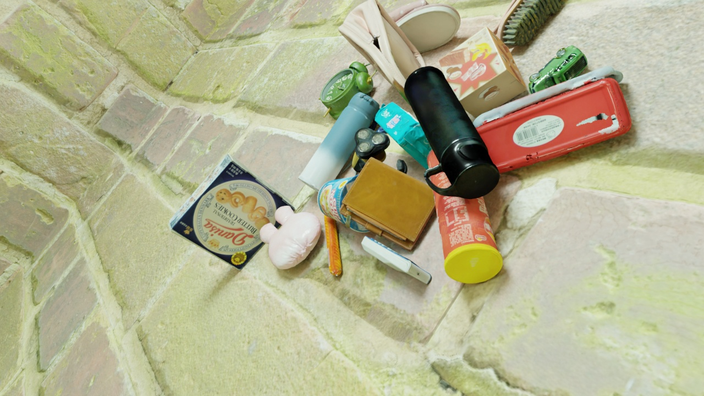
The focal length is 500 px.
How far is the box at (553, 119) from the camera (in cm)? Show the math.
Opposite edges: (487, 147), (624, 96)
True span across the view ≈ 20.3 cm
Span in the image = √((624 - 487)² + (147 - 96)²) = 146 px
Depth = focal length · true span / span in the image = 500 · 20.3 / 146 = 69.5 cm
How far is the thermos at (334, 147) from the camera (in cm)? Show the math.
Opposite edges: (371, 97), (310, 187)
True span across the view ≈ 21.7 cm
Span in the image = √((371 - 310)² + (187 - 97)²) = 109 px
Depth = focal length · true span / span in the image = 500 · 21.7 / 109 = 99.5 cm
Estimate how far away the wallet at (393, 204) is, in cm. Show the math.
Opposite edges: (351, 185), (427, 223)
True span across the view ≈ 13.2 cm
Span in the image = √((427 - 351)² + (223 - 185)²) = 85 px
Depth = focal length · true span / span in the image = 500 · 13.2 / 85 = 77.6 cm
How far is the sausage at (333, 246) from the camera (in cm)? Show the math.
Opposite edges: (329, 217), (336, 276)
True span across the view ≈ 10.6 cm
Span in the image = √((336 - 329)² + (276 - 217)²) = 59 px
Depth = focal length · true span / span in the image = 500 · 10.6 / 59 = 89.8 cm
